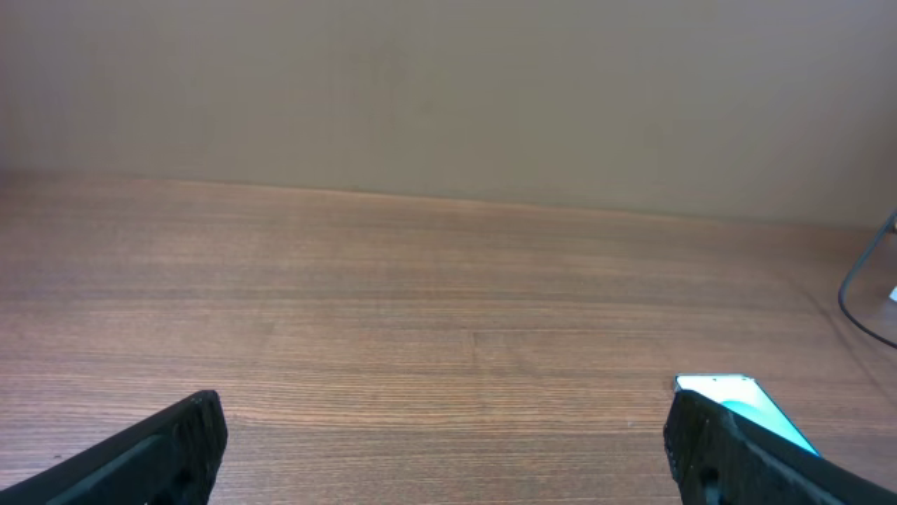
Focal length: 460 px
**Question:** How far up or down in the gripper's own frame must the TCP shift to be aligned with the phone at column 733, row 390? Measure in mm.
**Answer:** Down: 176 millimetres.

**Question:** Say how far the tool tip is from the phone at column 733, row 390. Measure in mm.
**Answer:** 342 millimetres.

